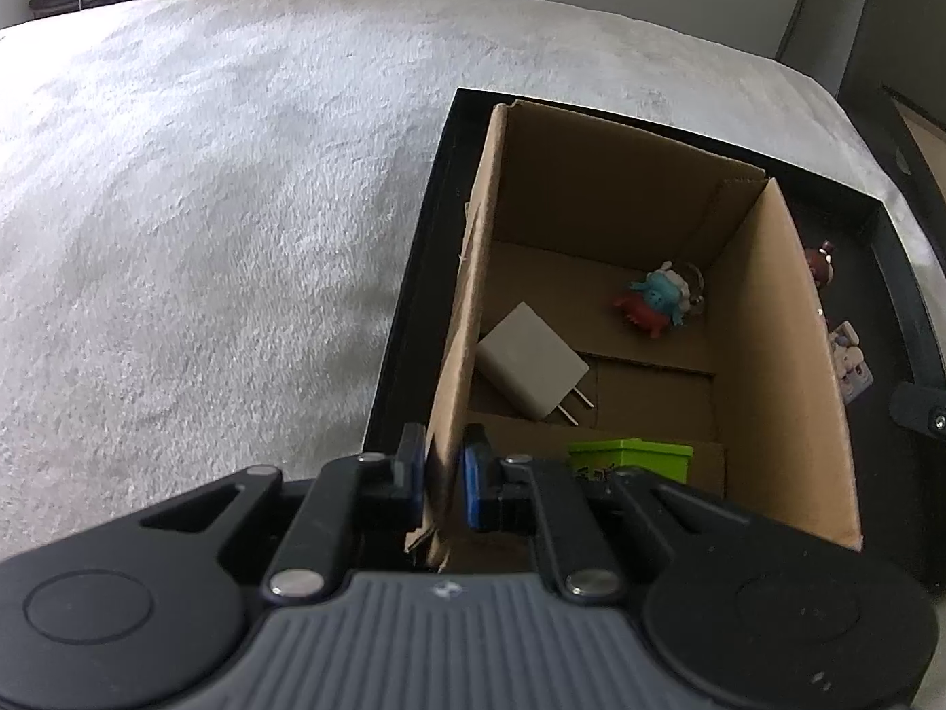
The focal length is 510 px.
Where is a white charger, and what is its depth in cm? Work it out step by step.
Pixel: (525, 359)
Endpoints: (510, 402), (567, 344)
Size in the image = √((567 - 510)² + (402 - 344)²) = 81 px
Physical size ≈ 3.7 cm
Depth = focal length · physical size / size in the image = 510 · 3.7 / 81 = 23.3 cm
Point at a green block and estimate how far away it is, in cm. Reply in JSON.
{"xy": [596, 456], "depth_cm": 17.5}
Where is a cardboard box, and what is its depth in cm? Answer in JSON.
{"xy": [578, 205], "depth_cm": 24.9}
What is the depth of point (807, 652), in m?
0.04
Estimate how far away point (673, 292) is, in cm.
23.9
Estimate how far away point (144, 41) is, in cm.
49.4
